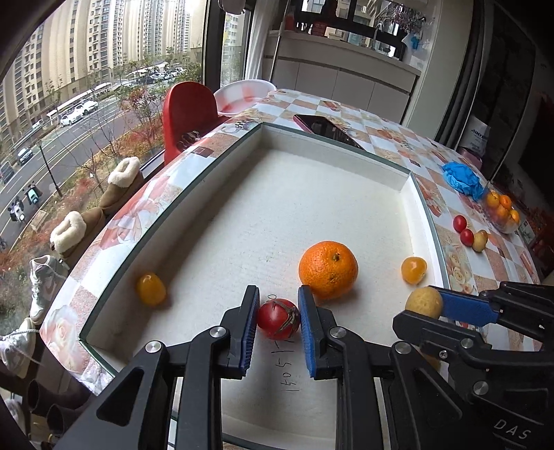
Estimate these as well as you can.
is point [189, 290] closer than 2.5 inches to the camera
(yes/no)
No.
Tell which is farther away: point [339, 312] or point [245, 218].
Point [245, 218].
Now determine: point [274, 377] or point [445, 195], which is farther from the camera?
Point [445, 195].
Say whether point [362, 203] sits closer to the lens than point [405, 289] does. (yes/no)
No.
